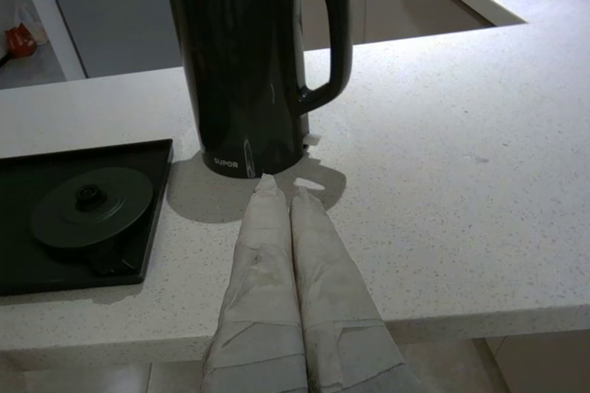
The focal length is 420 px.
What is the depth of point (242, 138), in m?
0.461
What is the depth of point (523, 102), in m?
0.537
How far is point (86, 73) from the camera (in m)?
1.856
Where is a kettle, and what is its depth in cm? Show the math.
Location: (256, 83)
Edge pixels: (188, 89), (344, 89)
Apparent size = 344 - 188 = 156 px
Actual size ≈ 16.6 cm
Depth = focal length * actual size / apparent size = 420 * 16.6 / 156 = 44.7 cm
